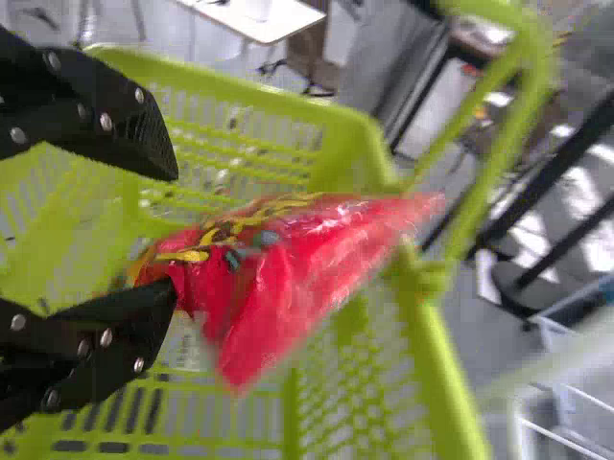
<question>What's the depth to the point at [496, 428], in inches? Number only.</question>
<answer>53.9</answer>
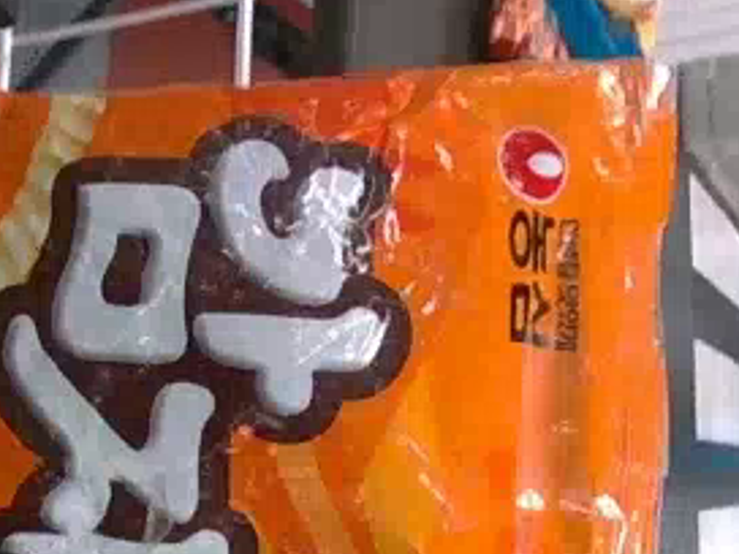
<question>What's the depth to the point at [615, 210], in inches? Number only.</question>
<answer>7.9</answer>
